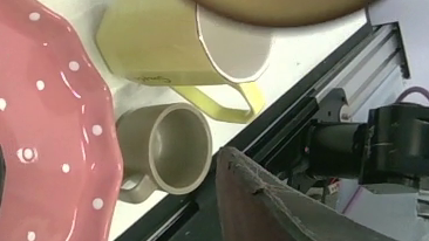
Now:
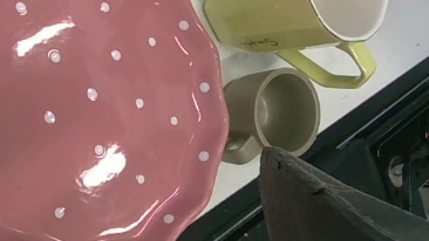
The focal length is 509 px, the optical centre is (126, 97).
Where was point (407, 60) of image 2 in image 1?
[288, 78]
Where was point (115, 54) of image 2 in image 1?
[0, 102]
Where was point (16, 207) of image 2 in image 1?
out of view
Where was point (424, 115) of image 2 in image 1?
[305, 130]
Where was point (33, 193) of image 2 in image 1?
out of view
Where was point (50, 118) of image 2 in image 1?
out of view
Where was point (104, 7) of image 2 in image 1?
out of view
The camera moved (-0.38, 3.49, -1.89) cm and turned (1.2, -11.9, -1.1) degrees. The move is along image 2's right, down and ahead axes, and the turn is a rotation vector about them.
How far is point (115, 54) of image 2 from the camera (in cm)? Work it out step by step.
Match in image 1: (0, 102)
Lens distortion: small
With the camera's turn undone = (0, 102) rotated by (-1.2, 11.9, 1.1) degrees = (108, 111)
Disparity in y = 111 − 54 = 57 px
Pixels from centre = 111 − 97 = 14 px
Depth = (focal length × move down − pixels from centre × move ahead) / disparity = (509 × 3.49 − 14 × (-1.89)) / 57 = (1776.41 − (-26.46)) / 57 = 1802.87 / 57 = 31.6 cm
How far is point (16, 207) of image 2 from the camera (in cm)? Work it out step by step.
Match in image 1: out of view, so can't triangulate
Estimated depth ≈ 26.4 cm
